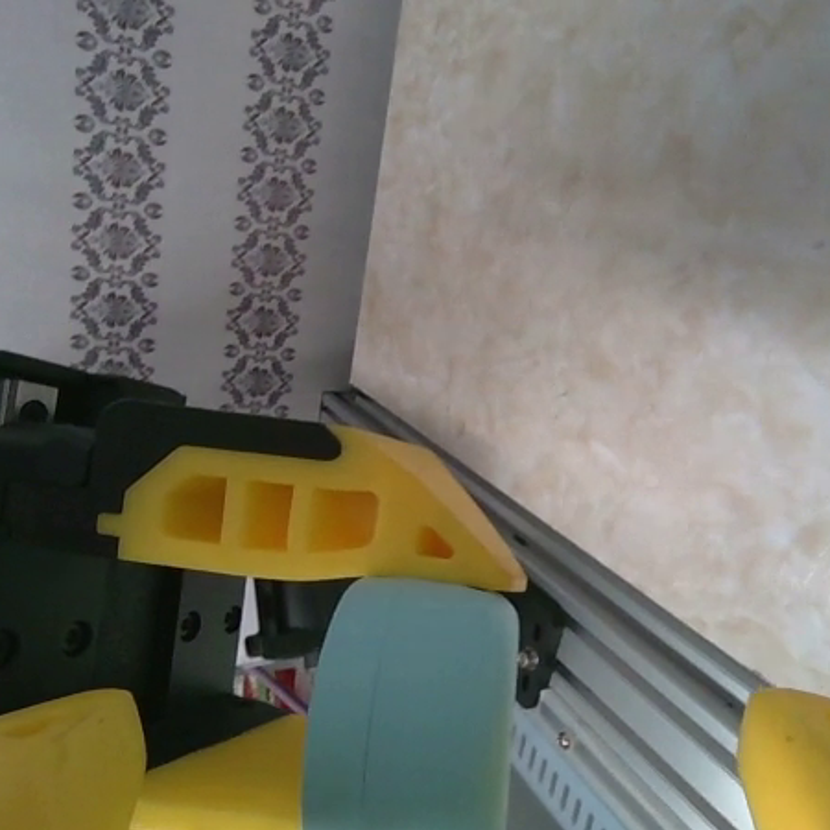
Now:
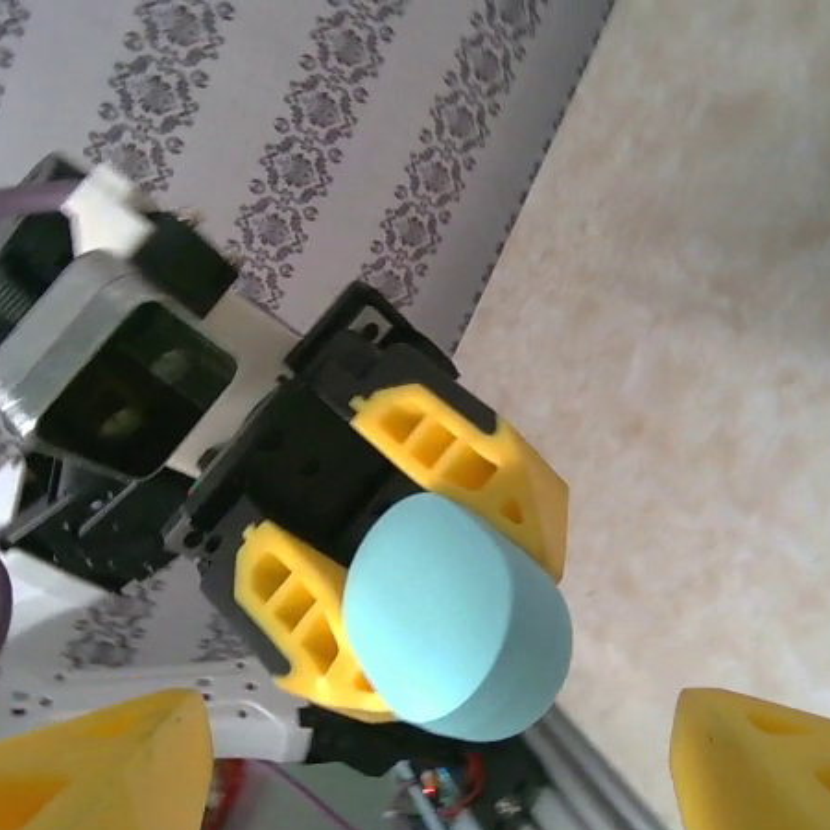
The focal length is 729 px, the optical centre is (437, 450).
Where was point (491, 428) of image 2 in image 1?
moved
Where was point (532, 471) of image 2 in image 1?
moved
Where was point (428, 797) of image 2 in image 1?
hidden
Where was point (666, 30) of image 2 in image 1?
out of view
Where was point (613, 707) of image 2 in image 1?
[616, 515]
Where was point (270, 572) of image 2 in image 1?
moved
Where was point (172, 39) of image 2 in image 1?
out of view
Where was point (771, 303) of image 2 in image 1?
out of view
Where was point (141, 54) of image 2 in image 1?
out of view
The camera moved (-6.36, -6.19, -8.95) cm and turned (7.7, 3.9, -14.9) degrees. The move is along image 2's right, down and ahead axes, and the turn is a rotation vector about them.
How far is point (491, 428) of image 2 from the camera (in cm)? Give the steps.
Same point in image 1: it moved, so can't triangulate
Estimated depth ~ 17.3 cm
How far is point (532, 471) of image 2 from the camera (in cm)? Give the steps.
Same point in image 1: it moved, so can't triangulate
Estimated depth ~ 16.9 cm
